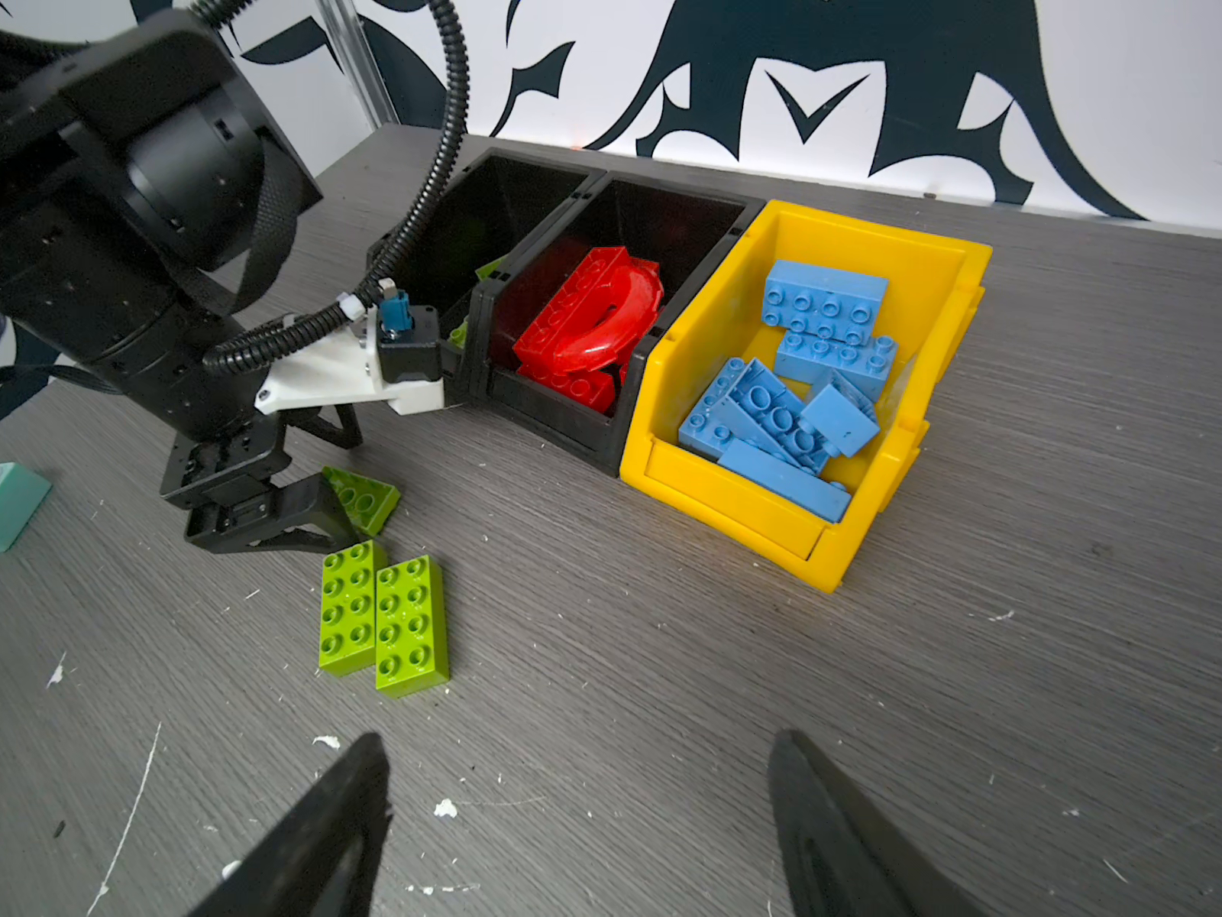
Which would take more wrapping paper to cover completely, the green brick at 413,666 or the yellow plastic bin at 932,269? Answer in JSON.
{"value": "the yellow plastic bin"}

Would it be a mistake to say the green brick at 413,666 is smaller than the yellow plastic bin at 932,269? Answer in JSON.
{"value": "no"}

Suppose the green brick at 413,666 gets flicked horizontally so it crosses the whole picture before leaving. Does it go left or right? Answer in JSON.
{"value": "right"}

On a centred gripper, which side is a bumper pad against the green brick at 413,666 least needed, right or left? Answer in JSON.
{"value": "right"}

